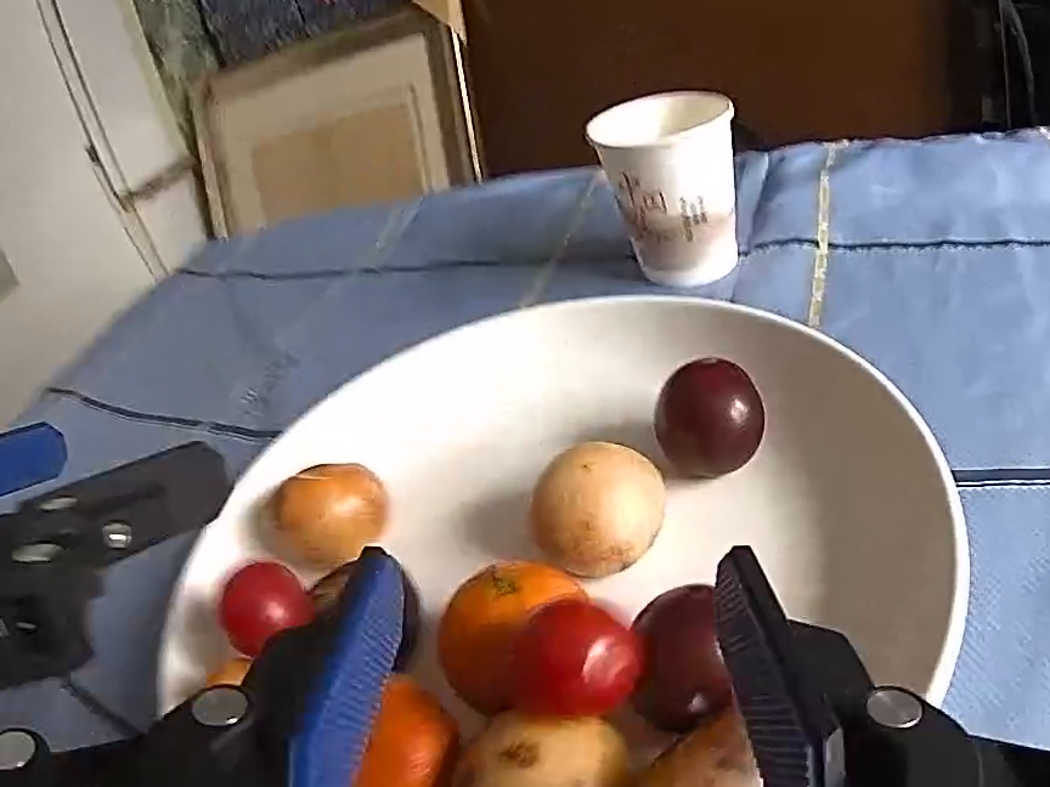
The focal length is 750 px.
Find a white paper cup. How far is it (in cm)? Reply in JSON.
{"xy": [661, 147], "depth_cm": 33.3}
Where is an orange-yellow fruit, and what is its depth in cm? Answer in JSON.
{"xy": [485, 612], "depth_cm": 18.9}
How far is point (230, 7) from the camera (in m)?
1.389
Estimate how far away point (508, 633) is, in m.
0.184
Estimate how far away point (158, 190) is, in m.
1.408
